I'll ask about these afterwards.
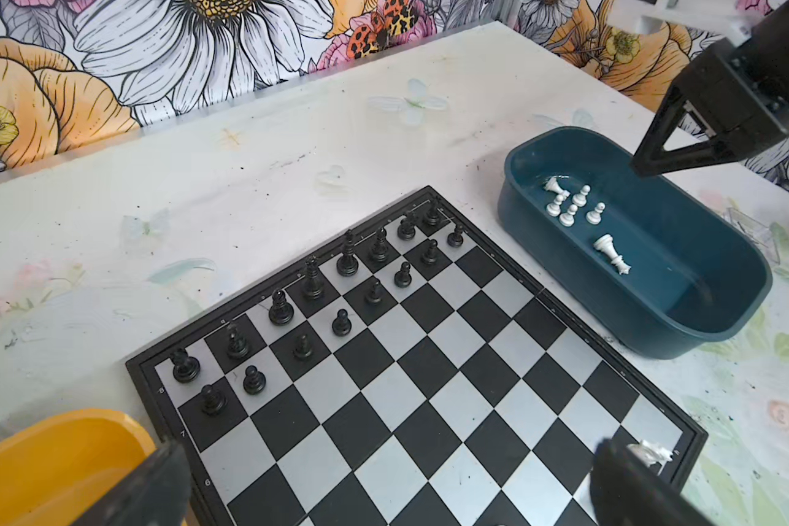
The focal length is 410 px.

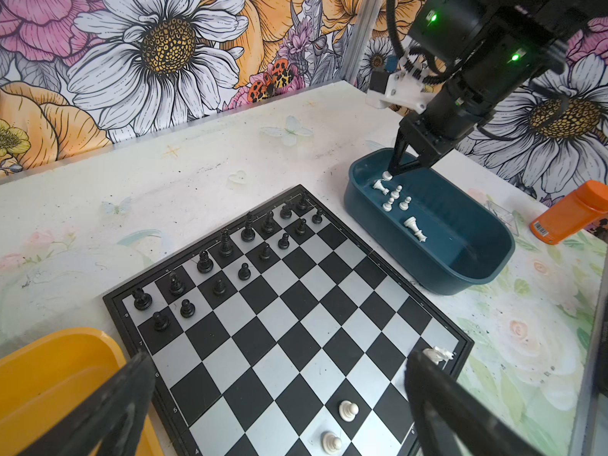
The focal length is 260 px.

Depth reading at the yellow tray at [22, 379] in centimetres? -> 22.3
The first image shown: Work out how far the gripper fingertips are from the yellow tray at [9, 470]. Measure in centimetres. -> 26.4
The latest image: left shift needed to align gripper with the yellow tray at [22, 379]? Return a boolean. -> true
